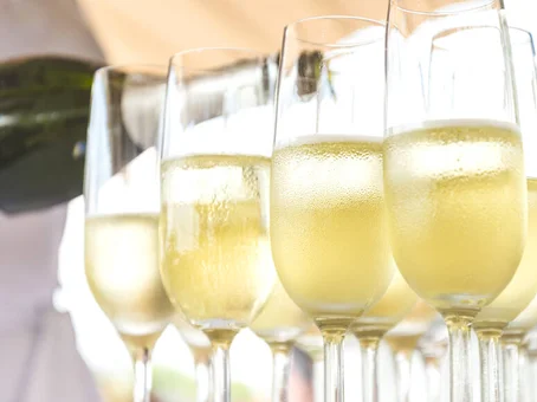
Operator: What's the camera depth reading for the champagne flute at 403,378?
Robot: 85.9 centimetres
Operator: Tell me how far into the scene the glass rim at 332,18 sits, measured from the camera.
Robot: 72.2 centimetres
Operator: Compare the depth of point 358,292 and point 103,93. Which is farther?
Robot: point 103,93
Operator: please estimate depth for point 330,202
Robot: 66.4 centimetres
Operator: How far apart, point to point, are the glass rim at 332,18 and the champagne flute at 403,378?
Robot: 23.8 centimetres
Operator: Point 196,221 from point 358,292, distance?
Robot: 9.6 centimetres
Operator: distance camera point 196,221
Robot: 71.7 centimetres
